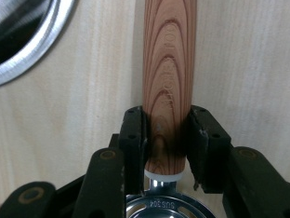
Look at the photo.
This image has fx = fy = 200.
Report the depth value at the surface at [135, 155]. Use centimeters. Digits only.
7.3

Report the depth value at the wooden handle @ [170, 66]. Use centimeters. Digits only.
8.2

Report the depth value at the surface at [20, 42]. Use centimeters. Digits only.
10.4

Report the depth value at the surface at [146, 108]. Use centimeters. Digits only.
9.0

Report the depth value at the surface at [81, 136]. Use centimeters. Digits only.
12.0

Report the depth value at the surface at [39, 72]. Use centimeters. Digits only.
11.1

